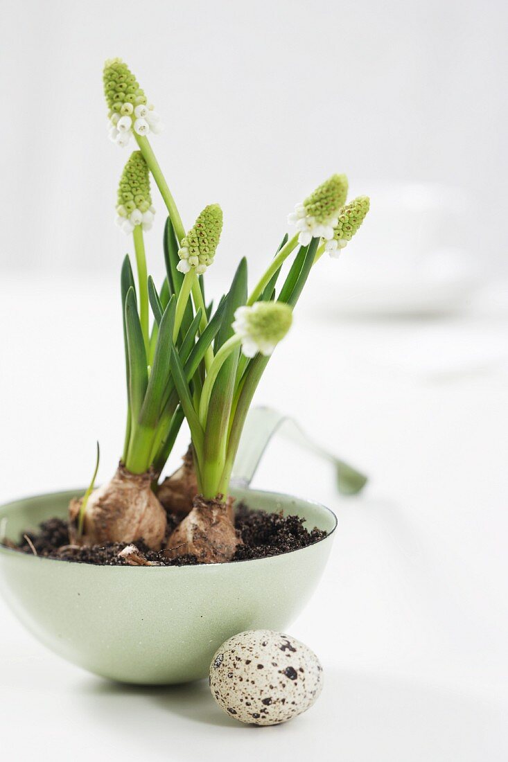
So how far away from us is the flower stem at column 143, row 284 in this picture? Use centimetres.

40.0 centimetres or so.

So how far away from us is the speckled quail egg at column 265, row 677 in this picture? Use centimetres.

34.6 centimetres or so.

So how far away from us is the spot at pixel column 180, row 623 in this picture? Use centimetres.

35.7 centimetres or so.

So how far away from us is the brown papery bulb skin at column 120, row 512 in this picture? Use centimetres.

39.0 centimetres or so.

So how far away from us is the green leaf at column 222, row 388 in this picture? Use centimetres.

37.3 centimetres or so.

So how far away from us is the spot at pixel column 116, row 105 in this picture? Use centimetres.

37.0 centimetres or so.

